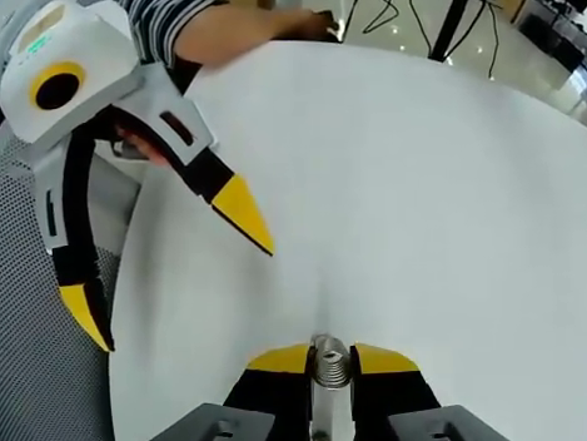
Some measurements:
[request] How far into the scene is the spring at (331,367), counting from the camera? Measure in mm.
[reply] The depth is 100 mm.
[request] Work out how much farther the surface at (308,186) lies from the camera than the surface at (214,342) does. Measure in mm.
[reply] It's 53 mm farther away.
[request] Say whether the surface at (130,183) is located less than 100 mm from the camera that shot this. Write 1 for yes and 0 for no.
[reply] 0
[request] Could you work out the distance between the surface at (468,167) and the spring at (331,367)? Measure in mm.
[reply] Just about 262 mm.
